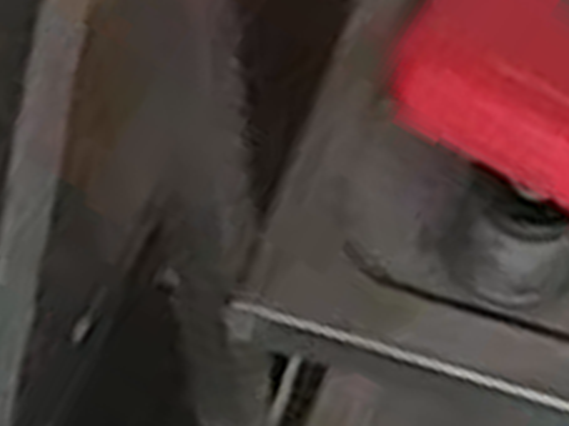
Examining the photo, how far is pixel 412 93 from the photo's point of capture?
2.046ft

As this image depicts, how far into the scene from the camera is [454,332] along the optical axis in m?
0.67

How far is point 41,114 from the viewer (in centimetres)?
89.3

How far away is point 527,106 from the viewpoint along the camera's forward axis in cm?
61.3

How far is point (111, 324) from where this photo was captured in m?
1.05

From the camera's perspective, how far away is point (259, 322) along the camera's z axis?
0.68 meters

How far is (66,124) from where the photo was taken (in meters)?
0.90

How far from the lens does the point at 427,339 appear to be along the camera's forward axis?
670mm

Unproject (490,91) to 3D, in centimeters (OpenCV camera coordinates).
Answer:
(6.7, -4.0, 61.4)

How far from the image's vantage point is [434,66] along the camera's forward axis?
615 mm
